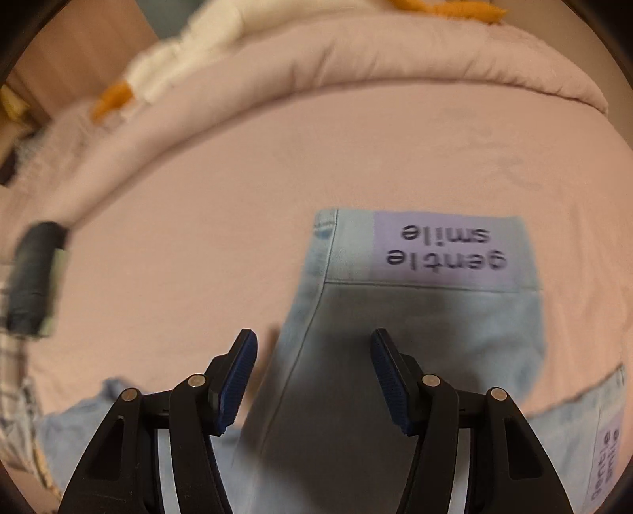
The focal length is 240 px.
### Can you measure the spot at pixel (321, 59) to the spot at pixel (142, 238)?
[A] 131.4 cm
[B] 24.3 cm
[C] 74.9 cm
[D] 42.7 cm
[B] 24.3 cm

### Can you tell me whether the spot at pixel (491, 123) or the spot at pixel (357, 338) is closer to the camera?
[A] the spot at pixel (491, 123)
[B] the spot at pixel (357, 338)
[B] the spot at pixel (357, 338)

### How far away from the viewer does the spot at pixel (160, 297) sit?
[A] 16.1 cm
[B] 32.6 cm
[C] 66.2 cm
[A] 16.1 cm

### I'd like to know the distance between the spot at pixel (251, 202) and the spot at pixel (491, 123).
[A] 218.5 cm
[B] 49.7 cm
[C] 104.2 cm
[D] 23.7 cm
[D] 23.7 cm

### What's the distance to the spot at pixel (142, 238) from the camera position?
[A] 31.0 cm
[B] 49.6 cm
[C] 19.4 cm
[C] 19.4 cm

